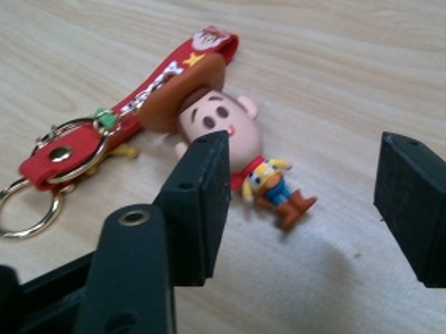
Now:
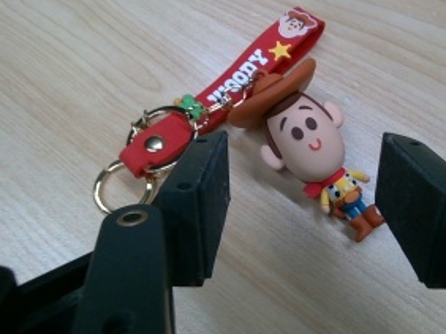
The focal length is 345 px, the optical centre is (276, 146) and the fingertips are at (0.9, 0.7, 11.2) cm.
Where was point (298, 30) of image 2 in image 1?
[211, 43]
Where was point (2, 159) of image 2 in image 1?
out of view
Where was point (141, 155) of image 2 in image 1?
[44, 166]
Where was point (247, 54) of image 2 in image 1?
[162, 67]
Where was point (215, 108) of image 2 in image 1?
[126, 113]
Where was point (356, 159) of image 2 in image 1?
[280, 153]
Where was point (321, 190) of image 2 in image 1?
[242, 181]
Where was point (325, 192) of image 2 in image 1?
[246, 182]
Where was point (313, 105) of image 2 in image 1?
[225, 97]
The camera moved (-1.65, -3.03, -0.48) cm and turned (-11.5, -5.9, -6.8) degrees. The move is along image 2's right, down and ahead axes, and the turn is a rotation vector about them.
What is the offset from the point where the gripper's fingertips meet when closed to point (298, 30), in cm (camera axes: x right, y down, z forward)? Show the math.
In image 1: (211, 43)
Lens distortion: small
With the camera's turn undone = (211, 43) rotated by (11.5, 5.9, 6.8) degrees = (261, -42)
Parallax in y = -42 - 30 = -72 px
Pixels from centre = -42 - 146 = -188 px
Depth = (focal length · move down - pixels from centre · move ahead) / parallax = (345 · (-3.03) - (-188) · (-0.48)) / (-72) = (-1045.35 - 90.24) / (-72) = -1135.59 / (-72) = 15.8 cm
Right of the camera = (x - centre x) · depth / focal length = (298 - 276) · 15.8 / 345 = 1.0 cm
Down from the camera = (y - centre y) · depth / focal length = (30 - 146) · 15.8 / 345 = -5.3 cm
From the fingertips = (right, down, depth) - fingertips = (1.0, -5.3, 15.8) - (0.9, 0.7, 11.2) = (0.1, -6.0, 4.6) cm
Between the fingers? no
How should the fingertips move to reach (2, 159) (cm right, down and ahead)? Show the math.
In image 1: out of view, so can't triangulate
Estimated depth ≈ 14.0 cm
Right of the camera = (x - centre x) · depth / focal length = (2 - 276) · 14.0 / 345 = -11.1 cm
Down from the camera = (y - centre y) · depth / focal length = (159 - 146) · 14.0 / 345 = 0.5 cm
From the fingertips = (right, down, depth) - fingertips = (-11.1, 0.5, 14.0) - (0.9, 0.7, 11.2) = (-12.0, -0.2, 2.8) cm
Between the fingers? no
